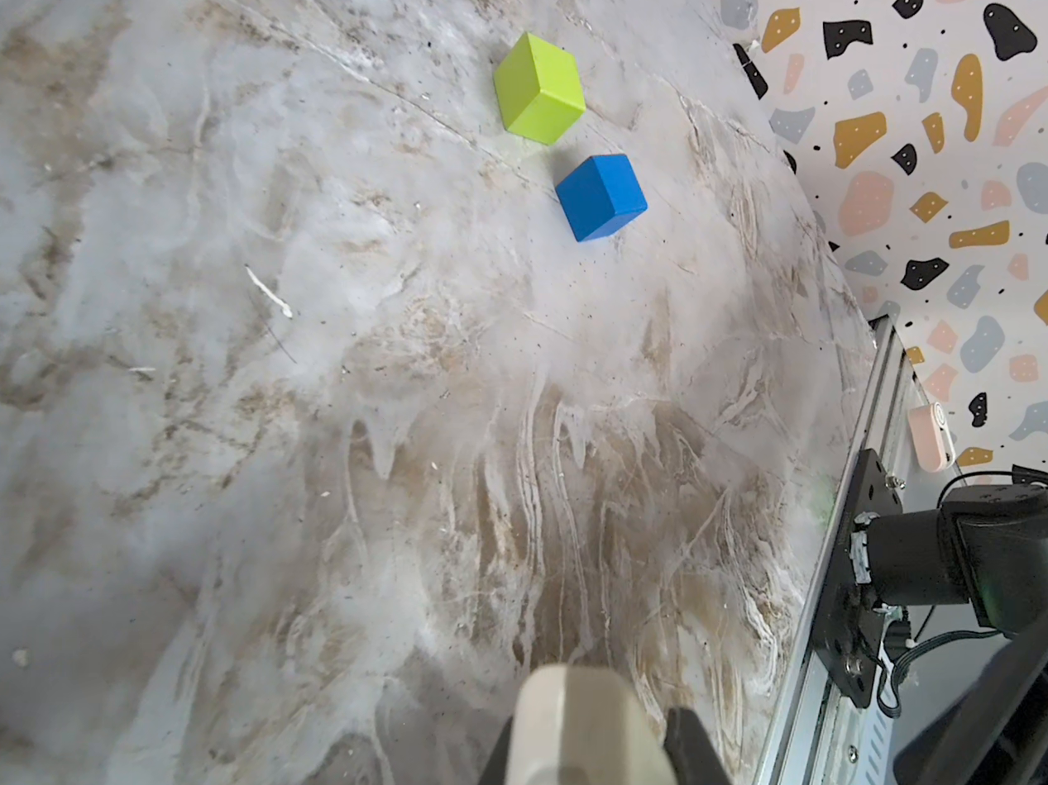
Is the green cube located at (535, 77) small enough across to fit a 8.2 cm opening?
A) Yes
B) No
A)
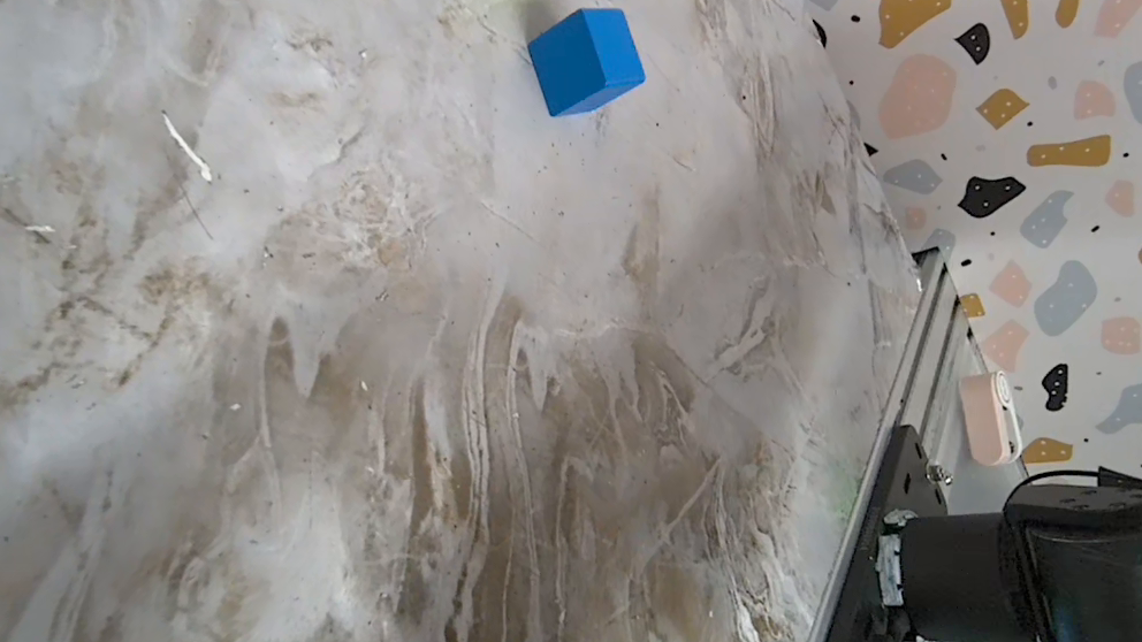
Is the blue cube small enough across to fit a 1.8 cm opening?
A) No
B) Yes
A)
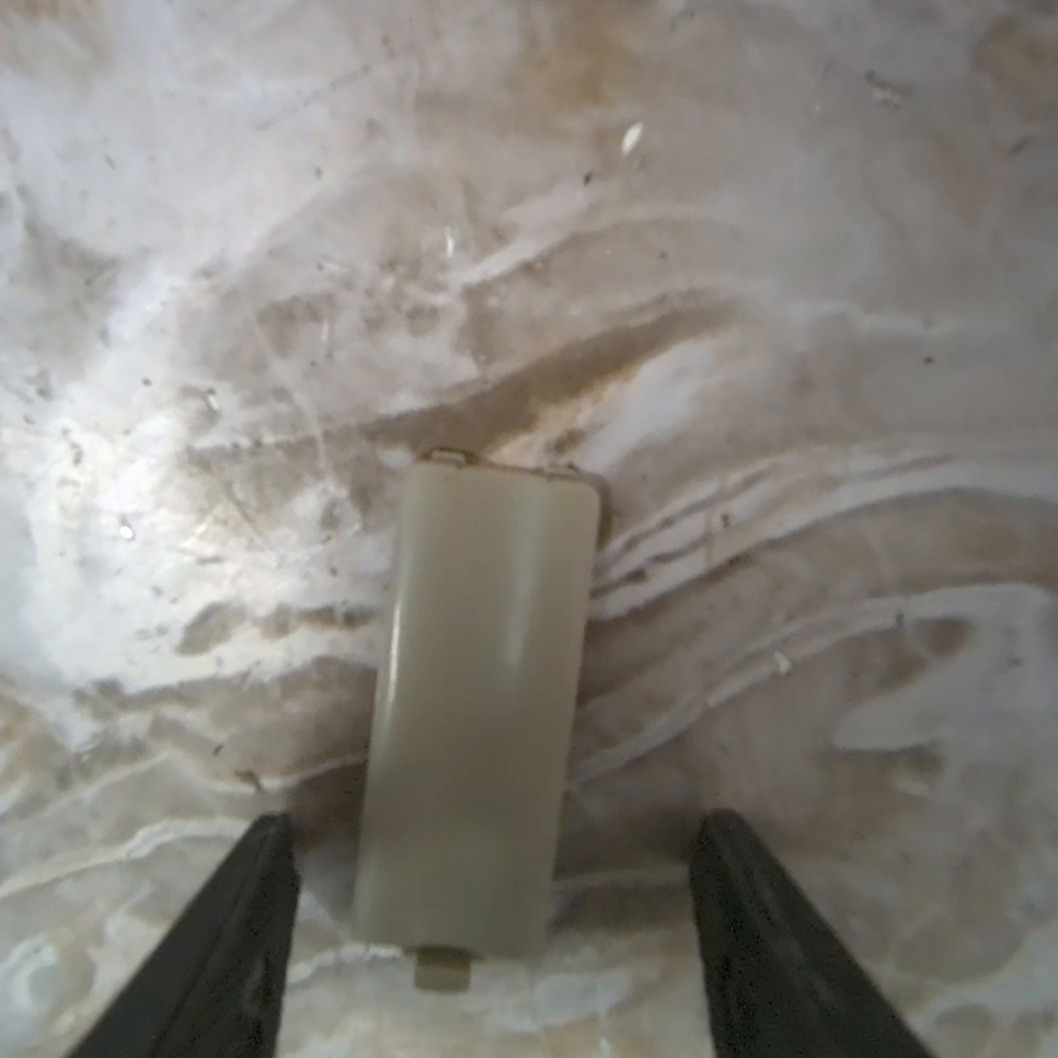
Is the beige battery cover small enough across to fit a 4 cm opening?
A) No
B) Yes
B)
